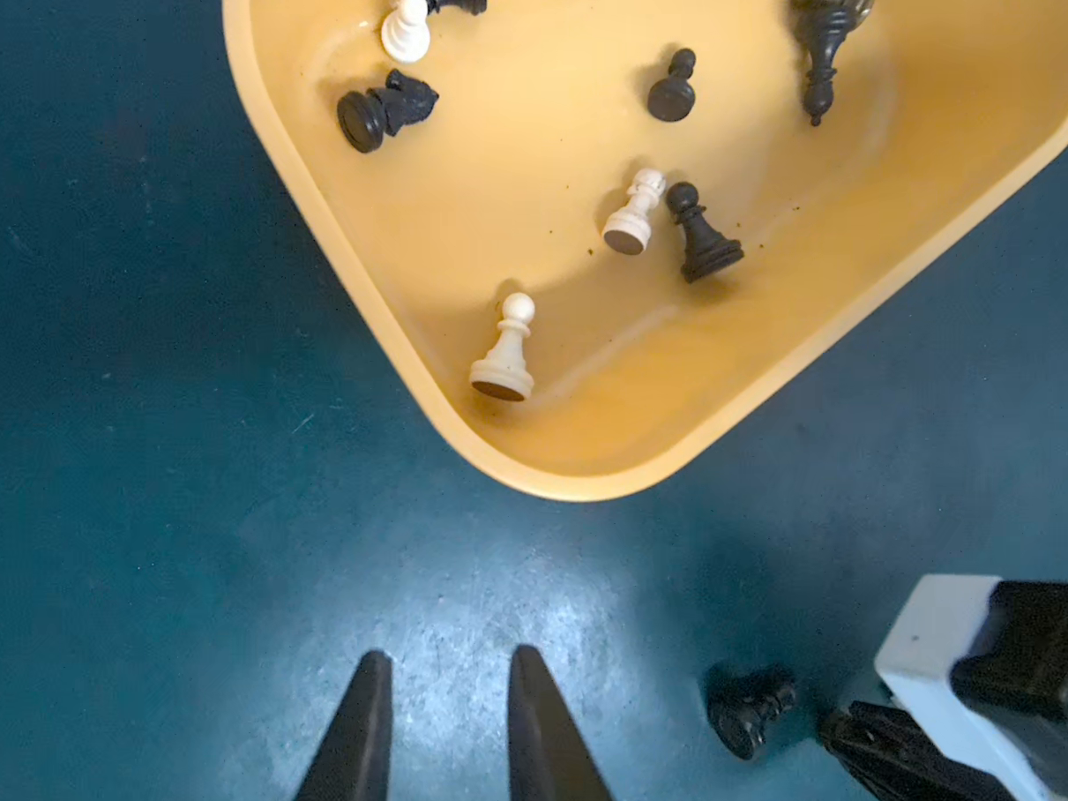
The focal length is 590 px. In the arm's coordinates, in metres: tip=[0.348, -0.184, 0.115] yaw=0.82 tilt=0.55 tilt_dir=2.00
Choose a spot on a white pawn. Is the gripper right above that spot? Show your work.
White pawn: pixel (499, 376)
Where the gripper would land: (379, 534)
Error right in the picture ≈ 0.036 m
Error up in the picture ≈ 0.049 m
Picture right, in the arm's axes = (cos(yaw), sin(yaw)) = (cos(0.82), sin(0.82)) = (0.682, 0.731)
Picture up, in the arm's axes = (-sin(yaw), cos(yaw)) = (-0.731, 0.682)
Move = error right * picture right + error up * picture up = 0.036 * (0.682, 0.731) + 0.049 * (-0.731, 0.682) = (-0.011, 0.060) m
Target = tip + move = (0.348, -0.184) + (-0.011, 0.060) = (0.337, -0.124) m
Distance to move = sqrt((-0.011)^2 + 0.060^2) = 0.061 m
Lined up (within 0.02 m)? 0.061 >= 0.02, so no
